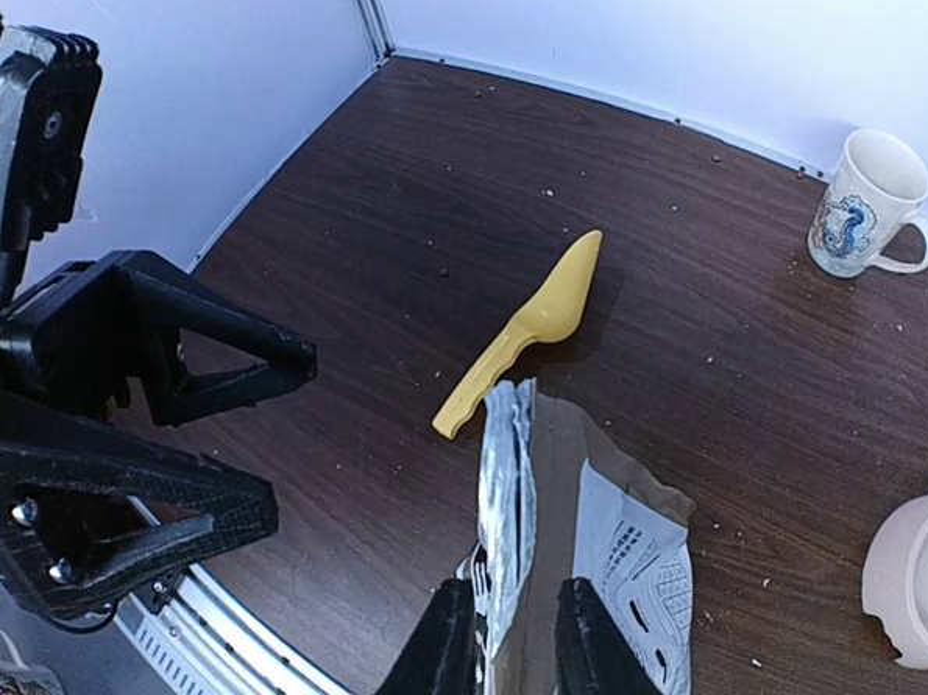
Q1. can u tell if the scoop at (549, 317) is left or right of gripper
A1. right

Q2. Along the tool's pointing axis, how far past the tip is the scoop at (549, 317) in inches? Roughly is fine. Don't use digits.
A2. fourteen inches

